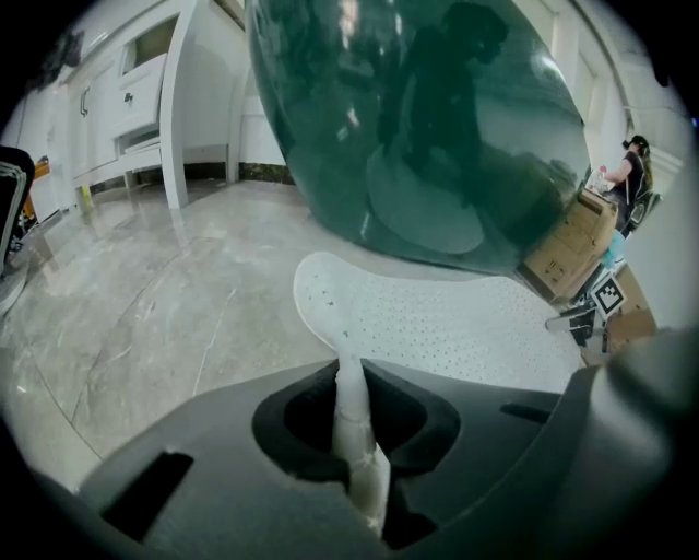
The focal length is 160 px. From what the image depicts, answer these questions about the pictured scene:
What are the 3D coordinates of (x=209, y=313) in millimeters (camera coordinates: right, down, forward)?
(-191, 46, 181)

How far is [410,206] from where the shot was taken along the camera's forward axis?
0.942ft

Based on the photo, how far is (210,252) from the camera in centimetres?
26.6

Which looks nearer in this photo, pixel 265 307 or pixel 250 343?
pixel 250 343

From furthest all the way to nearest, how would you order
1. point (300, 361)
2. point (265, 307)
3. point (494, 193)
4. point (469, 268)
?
point (469, 268), point (494, 193), point (265, 307), point (300, 361)

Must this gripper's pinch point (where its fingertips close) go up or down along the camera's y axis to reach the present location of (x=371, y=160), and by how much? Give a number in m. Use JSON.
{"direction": "up", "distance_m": 0.244}

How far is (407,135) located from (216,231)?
1.428ft

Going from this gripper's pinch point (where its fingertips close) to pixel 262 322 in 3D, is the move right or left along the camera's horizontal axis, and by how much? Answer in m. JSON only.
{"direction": "left", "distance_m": 0.121}

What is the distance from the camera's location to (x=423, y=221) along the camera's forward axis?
0.313 metres

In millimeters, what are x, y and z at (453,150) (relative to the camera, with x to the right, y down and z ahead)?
(167, -208, 199)

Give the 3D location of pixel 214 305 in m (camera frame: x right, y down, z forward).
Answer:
(-0.190, 0.037, 0.191)

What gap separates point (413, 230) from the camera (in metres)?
0.331

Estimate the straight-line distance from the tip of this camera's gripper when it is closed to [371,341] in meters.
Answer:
0.080

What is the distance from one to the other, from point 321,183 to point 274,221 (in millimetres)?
189

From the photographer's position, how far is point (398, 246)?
0.366m

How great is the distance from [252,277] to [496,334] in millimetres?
475

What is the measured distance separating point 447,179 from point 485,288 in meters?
0.332

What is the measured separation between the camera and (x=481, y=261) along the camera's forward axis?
412 mm

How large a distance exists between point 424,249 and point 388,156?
0.228 meters

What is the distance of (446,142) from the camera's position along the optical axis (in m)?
0.192

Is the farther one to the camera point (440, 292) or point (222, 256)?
point (440, 292)

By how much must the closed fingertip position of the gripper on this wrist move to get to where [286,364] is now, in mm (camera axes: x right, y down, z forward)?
(-78, 41, 53)

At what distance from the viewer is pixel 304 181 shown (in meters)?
0.317

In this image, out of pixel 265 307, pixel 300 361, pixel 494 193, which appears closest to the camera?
pixel 300 361

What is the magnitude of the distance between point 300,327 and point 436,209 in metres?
0.319

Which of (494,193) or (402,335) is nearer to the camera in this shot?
(402,335)

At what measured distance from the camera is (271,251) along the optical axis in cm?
31.1
